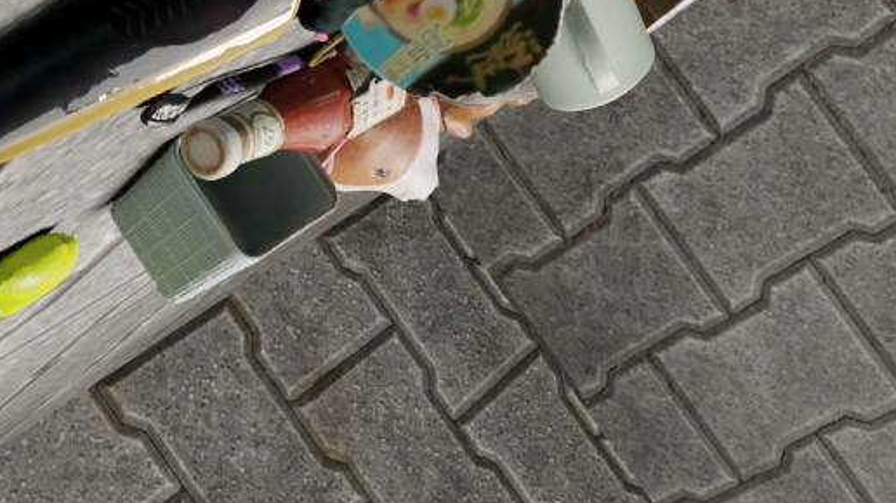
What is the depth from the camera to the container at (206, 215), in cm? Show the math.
Edges: (144, 271), (315, 157)
Actual size parallel to the image plane: about 13.2 cm
Apparent size = sqrt((315 - 144)^2 + (271 - 157)^2) = 206 px
Focal length: about 1590 px
Distance = focal length * actual size / apparent size = 1590 * 13.2 / 206 = 101.9 cm
